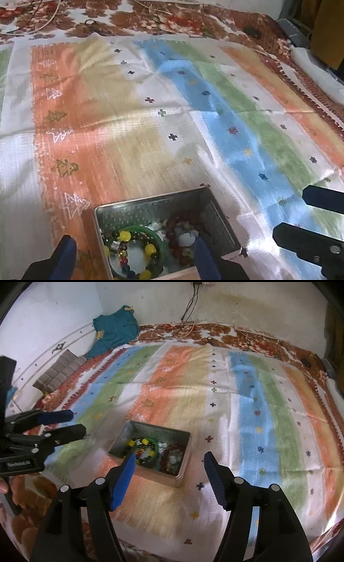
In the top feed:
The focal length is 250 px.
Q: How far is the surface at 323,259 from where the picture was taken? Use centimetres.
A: 11.4 cm.
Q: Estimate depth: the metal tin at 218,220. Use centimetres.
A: 26.9 cm.
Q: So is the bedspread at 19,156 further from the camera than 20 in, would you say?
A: Nope.
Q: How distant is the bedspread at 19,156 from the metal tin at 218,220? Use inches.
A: 11.6 in.
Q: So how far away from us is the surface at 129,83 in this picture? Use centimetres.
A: 52.7 cm.
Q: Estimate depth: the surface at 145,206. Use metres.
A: 0.264 m.
